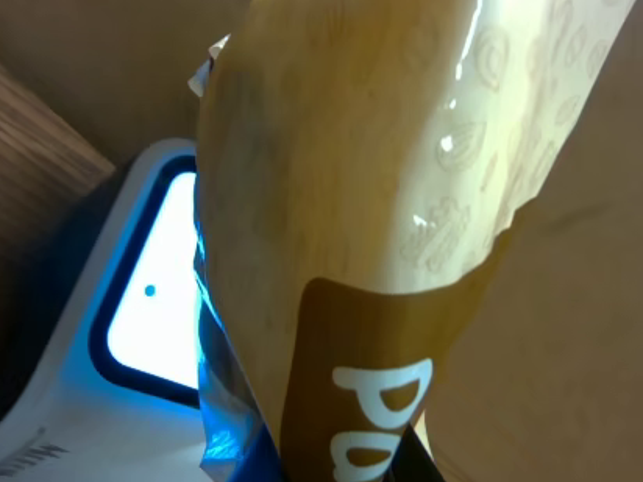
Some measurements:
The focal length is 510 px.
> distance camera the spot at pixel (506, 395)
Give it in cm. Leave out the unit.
38.6
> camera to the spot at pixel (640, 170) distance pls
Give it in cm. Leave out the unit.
24.1
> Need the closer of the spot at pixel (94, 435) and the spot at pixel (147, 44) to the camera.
spot at pixel (94, 435)
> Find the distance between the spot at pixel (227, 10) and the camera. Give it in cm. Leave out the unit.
23.0
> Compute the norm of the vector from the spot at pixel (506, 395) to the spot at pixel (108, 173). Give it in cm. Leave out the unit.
32.1
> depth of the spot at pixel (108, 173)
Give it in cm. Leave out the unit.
27.4
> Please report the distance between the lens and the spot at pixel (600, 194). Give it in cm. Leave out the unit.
25.4
